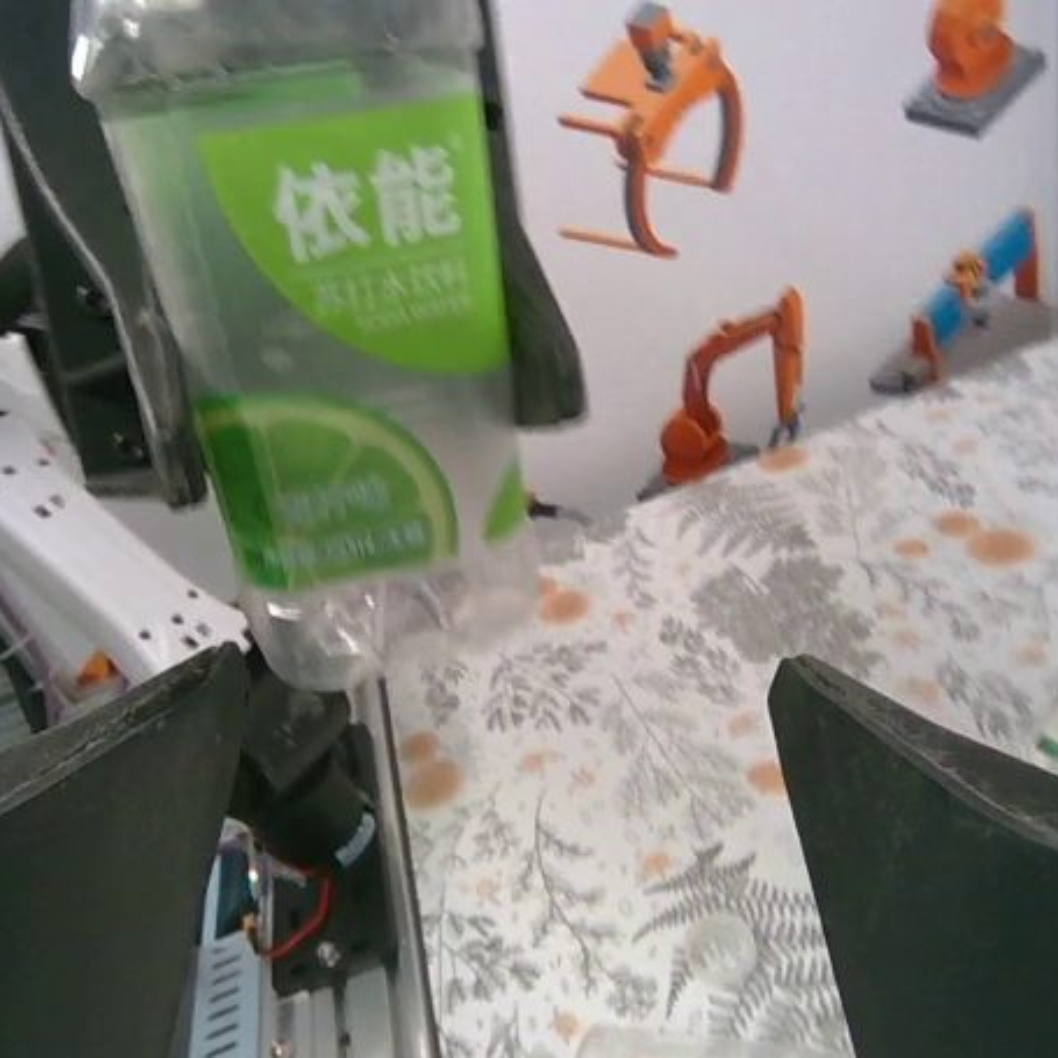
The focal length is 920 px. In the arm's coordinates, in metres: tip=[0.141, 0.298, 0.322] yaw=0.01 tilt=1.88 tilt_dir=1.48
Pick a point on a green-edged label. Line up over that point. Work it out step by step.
Green-edged label: at (361, 210)
Spot straight below the gripper: below the picture
Error right in the picture ~ 0.001 m
Error up in the picture ~ 0.015 m
Picture right, in the arm's axes = (cos(yaw), sin(yaw)) = (cos(0.01), sin(0.01)) = (1.000, 0.010)
Picture up, in the arm's axes = (-sin(yaw), cos(yaw)) = (-0.010, 1.000)
Move = error right * picture right + error up * picture up = 0.001 * (1.000, 0.010) + 0.015 * (-0.010, 1.000) = (0.001, 0.015) m
Target = tip + move = (0.141, 0.298) + (0.001, 0.015) = (0.142, 0.313) m
Distance to move = sqrt(0.001**2 + 0.015**2) = 0.015 m
Lined up to begin with (within 0.02 m)? 0.015 < 0.02, so yes
